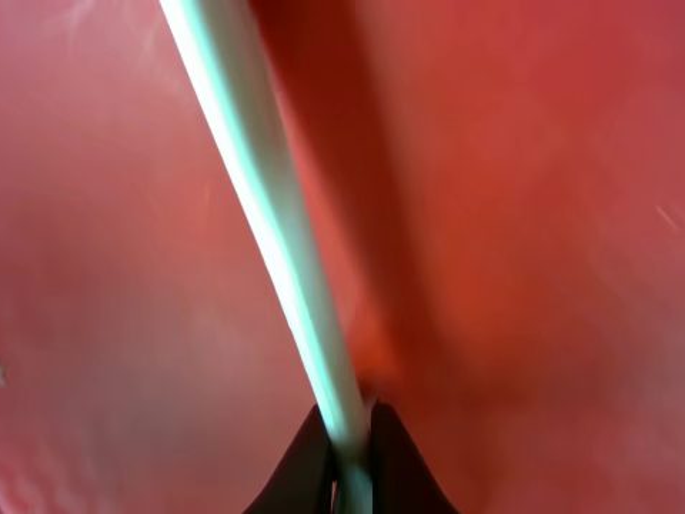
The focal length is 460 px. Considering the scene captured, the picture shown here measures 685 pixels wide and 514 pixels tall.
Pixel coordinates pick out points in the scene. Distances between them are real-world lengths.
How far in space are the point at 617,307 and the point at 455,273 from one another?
2.8 cm

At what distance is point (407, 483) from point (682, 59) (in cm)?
6.9

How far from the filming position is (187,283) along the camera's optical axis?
0.10m

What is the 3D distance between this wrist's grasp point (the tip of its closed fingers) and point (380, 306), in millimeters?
26

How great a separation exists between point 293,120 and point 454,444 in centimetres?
7.5

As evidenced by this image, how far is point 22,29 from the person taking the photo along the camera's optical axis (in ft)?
0.28

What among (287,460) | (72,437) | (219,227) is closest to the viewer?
(287,460)

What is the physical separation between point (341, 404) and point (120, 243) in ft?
0.20

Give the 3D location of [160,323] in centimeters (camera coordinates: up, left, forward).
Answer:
(-1.5, 4.2, 10.8)

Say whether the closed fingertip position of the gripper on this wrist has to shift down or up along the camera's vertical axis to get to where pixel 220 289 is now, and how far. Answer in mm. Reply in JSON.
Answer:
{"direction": "up", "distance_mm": 28}

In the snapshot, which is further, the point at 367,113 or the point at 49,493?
the point at 49,493

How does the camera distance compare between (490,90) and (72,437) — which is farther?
(72,437)

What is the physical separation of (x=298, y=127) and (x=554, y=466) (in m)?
0.09

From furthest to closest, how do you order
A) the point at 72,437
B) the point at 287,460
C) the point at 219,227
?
the point at 72,437 > the point at 219,227 > the point at 287,460

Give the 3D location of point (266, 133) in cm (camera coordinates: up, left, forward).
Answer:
(2.0, 1.2, 7.6)

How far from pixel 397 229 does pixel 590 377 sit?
45 mm

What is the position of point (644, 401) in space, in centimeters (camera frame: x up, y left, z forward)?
(-2.7, -5.6, 8.4)

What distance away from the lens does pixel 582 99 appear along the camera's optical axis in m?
0.07

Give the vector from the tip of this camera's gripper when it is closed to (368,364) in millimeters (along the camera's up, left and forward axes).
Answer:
(12, -4, 1)

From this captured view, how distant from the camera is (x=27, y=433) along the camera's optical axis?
143 mm

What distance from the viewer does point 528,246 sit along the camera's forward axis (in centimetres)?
7.8

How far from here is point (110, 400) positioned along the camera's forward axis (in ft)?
0.41

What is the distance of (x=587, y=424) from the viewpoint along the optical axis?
0.09 meters

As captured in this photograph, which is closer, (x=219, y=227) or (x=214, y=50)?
(x=214, y=50)

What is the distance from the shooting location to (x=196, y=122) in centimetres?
8.5

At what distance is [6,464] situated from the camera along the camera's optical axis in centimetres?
15.4

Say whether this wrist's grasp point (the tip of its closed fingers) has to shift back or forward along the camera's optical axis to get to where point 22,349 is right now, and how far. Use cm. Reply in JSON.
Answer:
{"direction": "forward", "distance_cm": 3.1}
